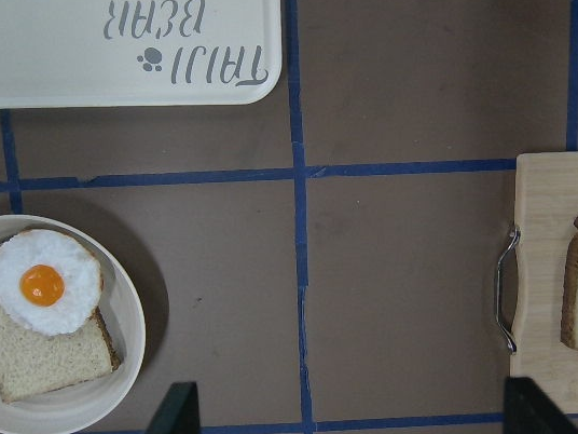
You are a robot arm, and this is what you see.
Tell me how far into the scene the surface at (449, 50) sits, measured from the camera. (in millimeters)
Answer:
Approximately 415 millimeters
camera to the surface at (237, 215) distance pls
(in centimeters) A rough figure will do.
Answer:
Approximately 44 centimeters
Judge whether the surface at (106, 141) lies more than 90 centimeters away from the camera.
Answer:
No
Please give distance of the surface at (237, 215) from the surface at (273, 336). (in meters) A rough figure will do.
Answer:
Approximately 0.12 meters
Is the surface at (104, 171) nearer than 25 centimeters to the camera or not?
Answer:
No
